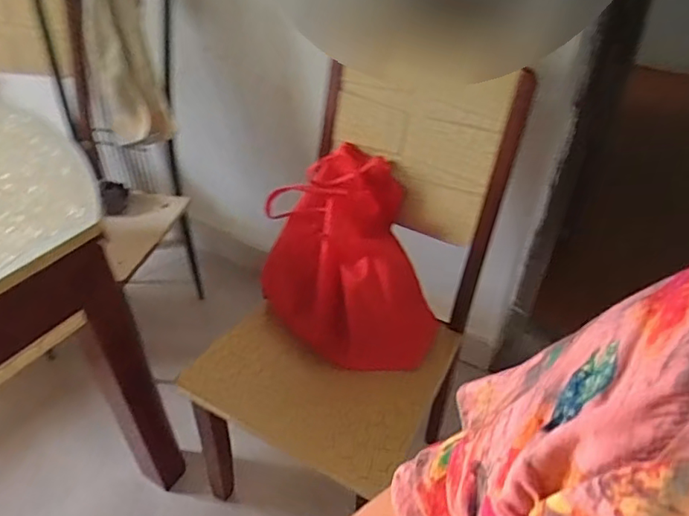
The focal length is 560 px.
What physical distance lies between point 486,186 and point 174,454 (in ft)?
2.873

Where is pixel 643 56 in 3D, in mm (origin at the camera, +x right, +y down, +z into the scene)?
(1169, -790, 2175)

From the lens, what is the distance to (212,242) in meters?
1.814

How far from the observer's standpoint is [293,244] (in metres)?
1.106

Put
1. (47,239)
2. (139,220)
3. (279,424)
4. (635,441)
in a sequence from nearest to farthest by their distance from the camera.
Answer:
(635,441) → (47,239) → (279,424) → (139,220)

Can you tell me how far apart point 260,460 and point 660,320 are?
1231 millimetres

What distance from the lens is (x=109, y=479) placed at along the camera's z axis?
1.268 m

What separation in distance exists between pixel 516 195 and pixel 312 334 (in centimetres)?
62.3

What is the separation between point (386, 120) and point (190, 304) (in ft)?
3.431

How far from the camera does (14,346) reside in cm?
85.7

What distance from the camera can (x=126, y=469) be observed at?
128.4cm

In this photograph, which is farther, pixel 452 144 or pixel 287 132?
pixel 287 132

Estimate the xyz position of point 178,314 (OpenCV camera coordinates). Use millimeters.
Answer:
(-549, 186, 1845)

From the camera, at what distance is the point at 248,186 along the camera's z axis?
193.7cm

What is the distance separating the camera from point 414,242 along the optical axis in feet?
3.690

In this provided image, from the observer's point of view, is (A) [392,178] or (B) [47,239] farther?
(A) [392,178]

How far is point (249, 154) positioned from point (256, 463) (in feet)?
3.216

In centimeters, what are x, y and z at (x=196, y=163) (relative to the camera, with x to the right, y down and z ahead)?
(-49.3, -31.4, 185.4)

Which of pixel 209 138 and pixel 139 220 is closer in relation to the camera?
pixel 139 220

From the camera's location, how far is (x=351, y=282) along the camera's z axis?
39.70 inches

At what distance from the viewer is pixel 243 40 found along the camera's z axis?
136.7 centimetres

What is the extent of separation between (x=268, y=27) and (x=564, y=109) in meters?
0.698

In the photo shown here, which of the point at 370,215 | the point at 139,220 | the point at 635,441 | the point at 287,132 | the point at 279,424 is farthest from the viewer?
the point at 287,132
